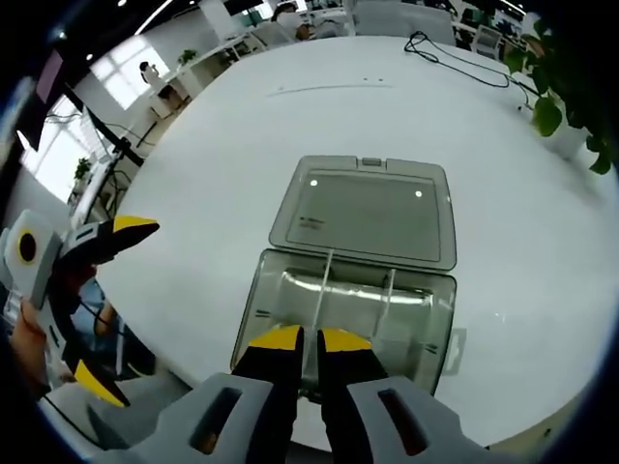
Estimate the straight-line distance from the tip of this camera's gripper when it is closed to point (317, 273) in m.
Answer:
0.072

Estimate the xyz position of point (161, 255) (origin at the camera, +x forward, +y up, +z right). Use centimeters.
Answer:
(27.6, -3.2, -24.9)

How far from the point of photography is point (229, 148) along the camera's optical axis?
333 mm

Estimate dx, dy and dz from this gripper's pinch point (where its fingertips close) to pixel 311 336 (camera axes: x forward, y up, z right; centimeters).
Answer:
(4.9, -3.2, -0.2)

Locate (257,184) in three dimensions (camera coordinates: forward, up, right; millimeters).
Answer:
(271, 73, -72)

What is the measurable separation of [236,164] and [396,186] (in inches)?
9.69

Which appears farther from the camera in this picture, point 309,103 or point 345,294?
point 309,103

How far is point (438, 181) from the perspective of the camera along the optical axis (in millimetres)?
174

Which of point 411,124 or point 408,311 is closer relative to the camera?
point 408,311

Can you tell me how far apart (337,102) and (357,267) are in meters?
0.305

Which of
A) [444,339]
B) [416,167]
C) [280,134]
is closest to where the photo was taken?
[444,339]

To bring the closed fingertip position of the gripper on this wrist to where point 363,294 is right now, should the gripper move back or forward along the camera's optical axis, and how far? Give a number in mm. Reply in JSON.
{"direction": "forward", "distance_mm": 54}

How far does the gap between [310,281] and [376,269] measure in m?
0.069

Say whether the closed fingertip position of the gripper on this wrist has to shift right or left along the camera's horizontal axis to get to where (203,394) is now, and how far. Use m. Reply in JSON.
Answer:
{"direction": "left", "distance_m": 0.038}

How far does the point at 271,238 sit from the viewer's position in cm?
18.3

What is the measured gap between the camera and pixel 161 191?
35.6cm

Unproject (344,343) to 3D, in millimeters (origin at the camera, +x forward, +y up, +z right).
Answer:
(86, -50, 16)

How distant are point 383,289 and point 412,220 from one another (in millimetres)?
68

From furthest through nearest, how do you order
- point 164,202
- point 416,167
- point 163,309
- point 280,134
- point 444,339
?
point 164,202 → point 280,134 → point 163,309 → point 416,167 → point 444,339

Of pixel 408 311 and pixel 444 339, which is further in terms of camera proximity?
pixel 408 311

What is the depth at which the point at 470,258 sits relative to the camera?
161 mm

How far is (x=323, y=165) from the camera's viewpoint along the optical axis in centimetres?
21.8

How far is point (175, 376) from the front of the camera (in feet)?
0.619

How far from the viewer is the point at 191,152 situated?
0.382 metres

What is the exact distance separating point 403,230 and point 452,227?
4.6cm

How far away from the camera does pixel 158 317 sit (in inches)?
9.06

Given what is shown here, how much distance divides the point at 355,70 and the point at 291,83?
0.528ft
